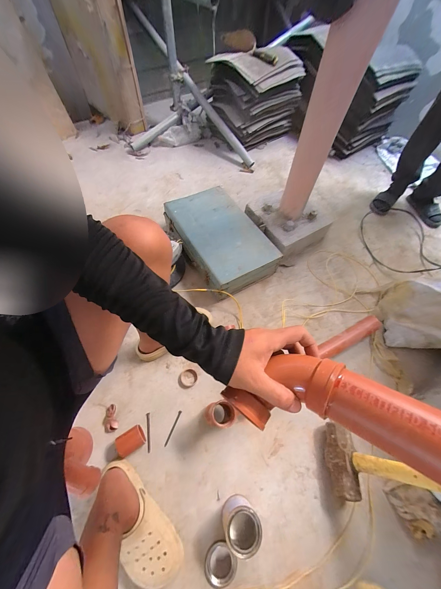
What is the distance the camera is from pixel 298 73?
3.817 feet

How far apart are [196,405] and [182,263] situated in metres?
0.554

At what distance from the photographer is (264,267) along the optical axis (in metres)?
0.854

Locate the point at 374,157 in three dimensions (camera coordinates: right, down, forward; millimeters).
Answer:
(980, -872, 1382)

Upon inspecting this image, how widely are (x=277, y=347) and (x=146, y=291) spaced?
0.577 ft

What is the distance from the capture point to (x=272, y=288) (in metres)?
0.930

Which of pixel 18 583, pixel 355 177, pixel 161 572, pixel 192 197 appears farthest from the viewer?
pixel 355 177

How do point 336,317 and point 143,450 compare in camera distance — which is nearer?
point 143,450

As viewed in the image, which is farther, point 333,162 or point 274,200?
point 333,162

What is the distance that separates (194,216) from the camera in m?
0.925

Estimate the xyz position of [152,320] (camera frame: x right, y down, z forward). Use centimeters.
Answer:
(-8.6, 3.2, 27.3)

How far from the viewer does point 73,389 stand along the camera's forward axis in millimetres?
395

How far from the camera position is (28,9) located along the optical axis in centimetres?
148.4

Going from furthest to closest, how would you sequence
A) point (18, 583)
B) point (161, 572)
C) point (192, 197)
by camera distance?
point (192, 197), point (161, 572), point (18, 583)

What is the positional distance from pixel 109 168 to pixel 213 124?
0.678m

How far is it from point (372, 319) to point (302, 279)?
30.3cm

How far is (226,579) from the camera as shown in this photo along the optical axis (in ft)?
1.688

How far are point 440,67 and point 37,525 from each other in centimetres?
254.0

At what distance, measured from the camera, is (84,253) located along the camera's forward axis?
0.269 meters

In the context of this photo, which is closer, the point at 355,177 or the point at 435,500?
the point at 435,500

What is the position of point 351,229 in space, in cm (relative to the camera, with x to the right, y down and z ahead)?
(66.2, -32.9, 109.6)

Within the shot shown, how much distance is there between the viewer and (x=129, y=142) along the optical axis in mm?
1411

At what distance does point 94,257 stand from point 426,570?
1045 millimetres
